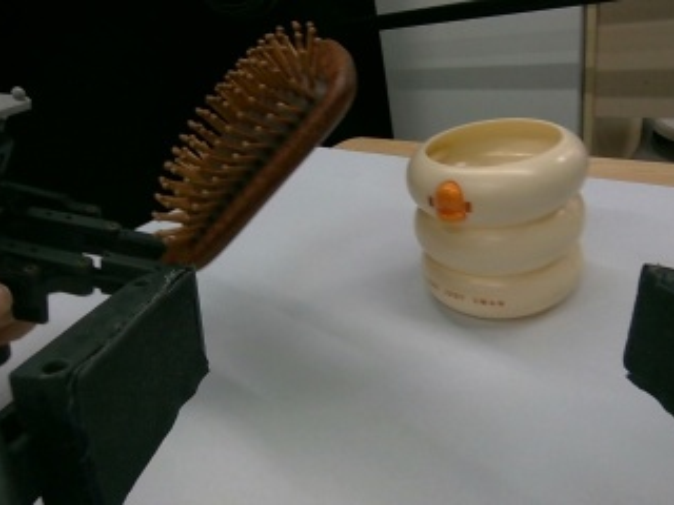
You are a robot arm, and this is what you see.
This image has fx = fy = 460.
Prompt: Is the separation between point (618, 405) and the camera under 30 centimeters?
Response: yes

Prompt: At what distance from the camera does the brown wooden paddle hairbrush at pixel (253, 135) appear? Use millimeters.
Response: around 208 millimeters

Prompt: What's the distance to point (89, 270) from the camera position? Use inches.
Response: around 9.4 inches

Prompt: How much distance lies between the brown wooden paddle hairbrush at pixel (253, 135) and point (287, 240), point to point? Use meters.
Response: around 0.228 meters

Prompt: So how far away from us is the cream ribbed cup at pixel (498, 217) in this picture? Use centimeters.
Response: around 23.3 centimeters

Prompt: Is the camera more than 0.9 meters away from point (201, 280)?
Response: no

